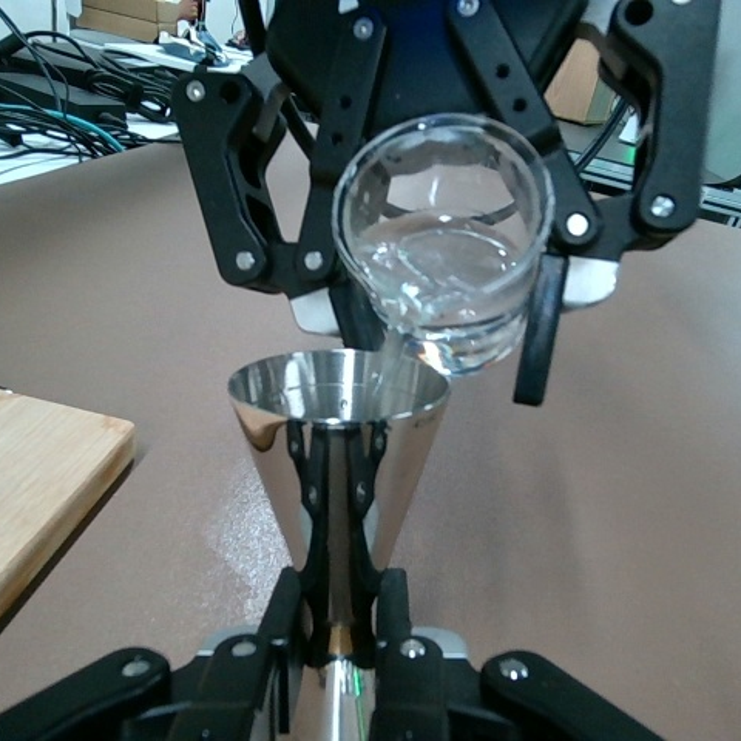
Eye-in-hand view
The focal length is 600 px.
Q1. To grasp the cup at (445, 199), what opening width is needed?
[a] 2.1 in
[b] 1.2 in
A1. a

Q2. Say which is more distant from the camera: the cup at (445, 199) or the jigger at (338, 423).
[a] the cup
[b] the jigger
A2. a

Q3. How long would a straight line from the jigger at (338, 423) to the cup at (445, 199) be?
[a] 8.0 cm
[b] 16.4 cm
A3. a

